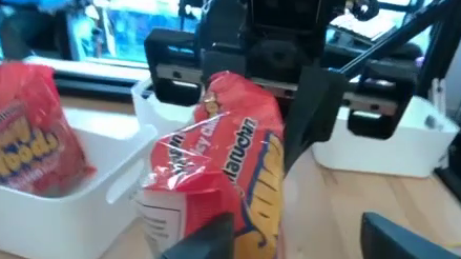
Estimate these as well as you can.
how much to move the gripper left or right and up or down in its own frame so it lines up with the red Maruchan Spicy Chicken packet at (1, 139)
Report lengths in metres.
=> Left by 0.232 m; down by 0.020 m.
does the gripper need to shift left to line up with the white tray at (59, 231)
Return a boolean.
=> True
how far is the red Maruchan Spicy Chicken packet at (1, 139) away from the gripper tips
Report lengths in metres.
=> Roughly 0.292 m.
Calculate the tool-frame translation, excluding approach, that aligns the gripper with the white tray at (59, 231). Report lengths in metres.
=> Left by 0.169 m; down by 0.080 m.
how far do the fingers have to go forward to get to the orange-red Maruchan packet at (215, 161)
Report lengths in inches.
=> Roughly 0.8 in.
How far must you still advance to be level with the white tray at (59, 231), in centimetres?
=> Roughly 13.0 cm.
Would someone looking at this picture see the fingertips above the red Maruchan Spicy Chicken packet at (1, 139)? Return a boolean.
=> False.
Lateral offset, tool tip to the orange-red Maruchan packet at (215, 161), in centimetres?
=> Left by 2.8 cm.
